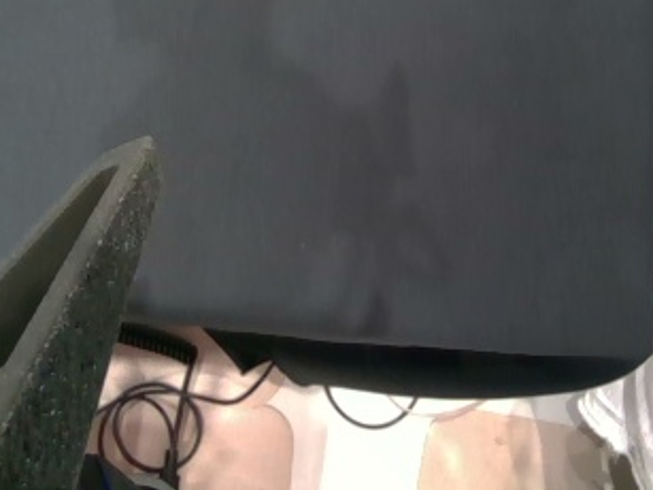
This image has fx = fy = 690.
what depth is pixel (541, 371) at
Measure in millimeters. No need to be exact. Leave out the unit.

379

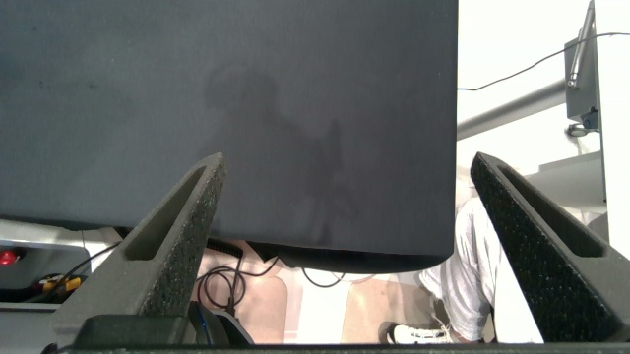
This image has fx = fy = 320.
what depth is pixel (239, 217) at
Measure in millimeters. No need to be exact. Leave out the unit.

281

